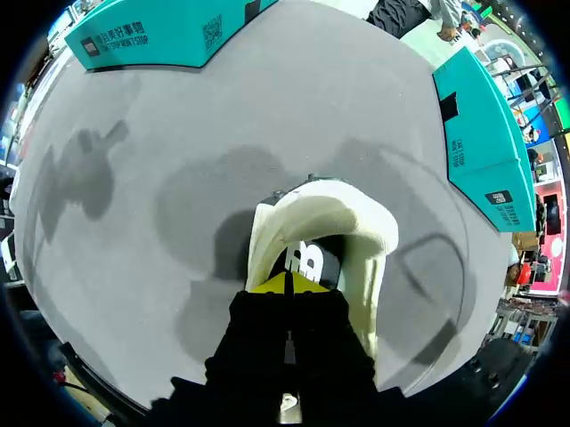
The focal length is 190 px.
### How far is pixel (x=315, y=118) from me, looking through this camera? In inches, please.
7.7 in.

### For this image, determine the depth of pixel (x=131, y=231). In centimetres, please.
14.8 cm.

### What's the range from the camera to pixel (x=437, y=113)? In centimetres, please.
24.4 cm.

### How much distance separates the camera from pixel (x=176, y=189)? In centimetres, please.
16.2 cm.

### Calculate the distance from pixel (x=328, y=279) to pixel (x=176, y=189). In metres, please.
0.159 m.

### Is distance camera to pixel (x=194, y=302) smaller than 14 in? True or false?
True.

